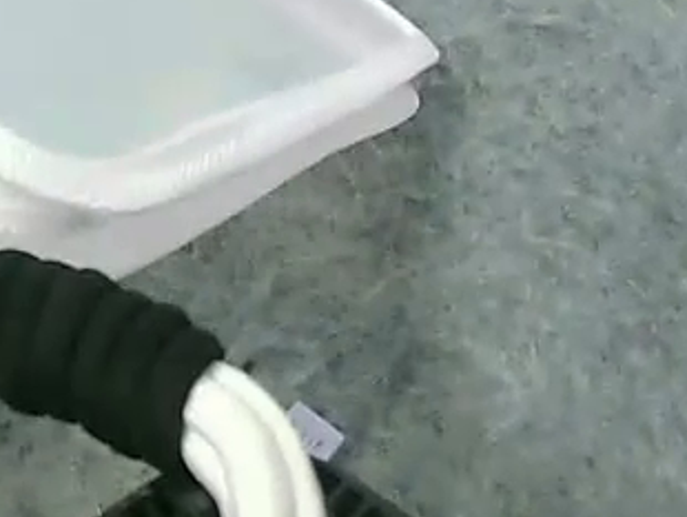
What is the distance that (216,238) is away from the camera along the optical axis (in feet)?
0.92

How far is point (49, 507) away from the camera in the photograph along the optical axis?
24.0 cm

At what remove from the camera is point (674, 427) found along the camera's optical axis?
27.5 cm

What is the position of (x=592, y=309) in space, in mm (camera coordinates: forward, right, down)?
(288, 72, 15)

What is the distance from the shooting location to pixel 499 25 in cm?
33.3

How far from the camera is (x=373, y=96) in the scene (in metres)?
0.28

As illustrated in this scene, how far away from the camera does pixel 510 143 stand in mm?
311

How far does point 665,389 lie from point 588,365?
23 mm

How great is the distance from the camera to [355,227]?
11.35 inches

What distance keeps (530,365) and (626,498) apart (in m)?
0.04

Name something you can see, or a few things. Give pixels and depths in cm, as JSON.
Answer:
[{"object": "bench", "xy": [677, 236], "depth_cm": 30.5}]

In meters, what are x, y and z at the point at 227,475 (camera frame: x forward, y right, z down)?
(0.116, -0.014, 0.026)

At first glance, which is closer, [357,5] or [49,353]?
[49,353]

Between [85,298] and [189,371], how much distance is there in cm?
1.6

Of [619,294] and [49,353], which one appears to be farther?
[619,294]

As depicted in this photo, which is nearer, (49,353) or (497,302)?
(49,353)

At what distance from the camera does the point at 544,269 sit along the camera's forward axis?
11.46 inches

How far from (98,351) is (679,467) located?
197mm
